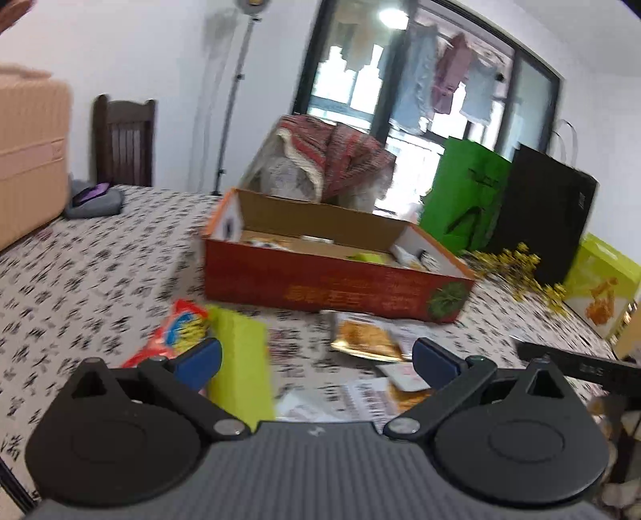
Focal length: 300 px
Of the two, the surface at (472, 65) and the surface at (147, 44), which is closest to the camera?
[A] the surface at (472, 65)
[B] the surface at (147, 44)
B

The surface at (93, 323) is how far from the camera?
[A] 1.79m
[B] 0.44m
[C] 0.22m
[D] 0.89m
C

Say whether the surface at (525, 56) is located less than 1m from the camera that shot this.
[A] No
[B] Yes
A

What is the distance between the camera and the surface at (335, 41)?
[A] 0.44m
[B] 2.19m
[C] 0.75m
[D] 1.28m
B

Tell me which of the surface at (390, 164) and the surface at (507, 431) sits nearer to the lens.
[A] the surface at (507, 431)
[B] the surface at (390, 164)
A

